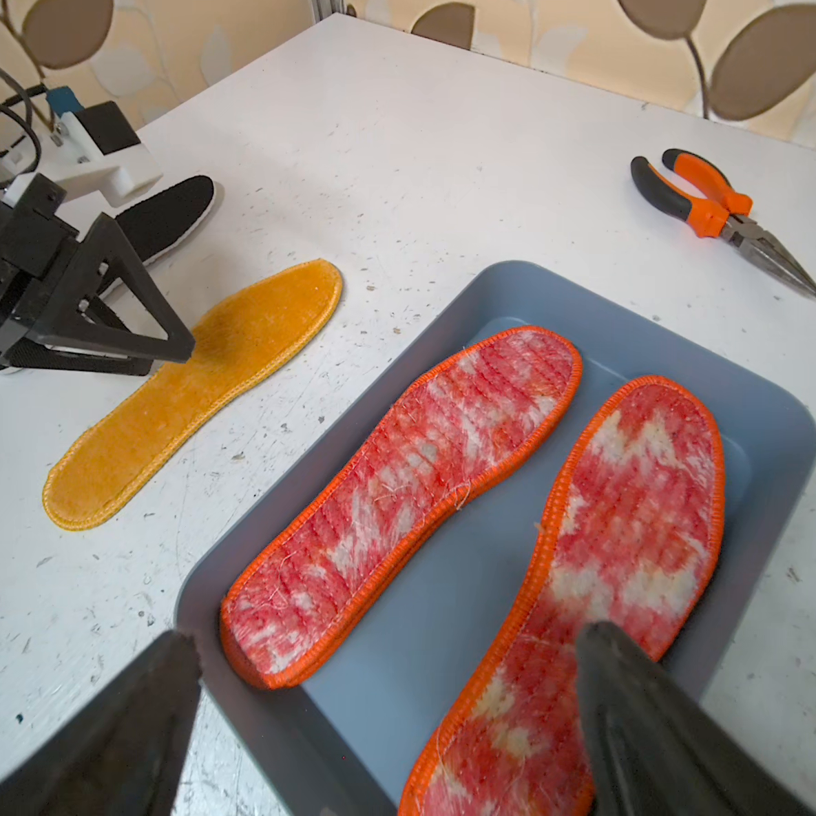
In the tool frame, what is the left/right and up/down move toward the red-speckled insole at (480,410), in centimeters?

Right 5.6 centimetres; down 3.7 centimetres

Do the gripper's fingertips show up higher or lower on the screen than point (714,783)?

Higher

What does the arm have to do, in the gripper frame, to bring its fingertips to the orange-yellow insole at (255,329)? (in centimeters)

Left 9.2 centimetres; down 2.3 centimetres; forward 25.8 centimetres

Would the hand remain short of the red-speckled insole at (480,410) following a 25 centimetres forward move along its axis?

Nope

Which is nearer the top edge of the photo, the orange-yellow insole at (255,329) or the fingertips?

The orange-yellow insole at (255,329)

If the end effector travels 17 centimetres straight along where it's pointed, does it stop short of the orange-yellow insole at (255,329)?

Yep

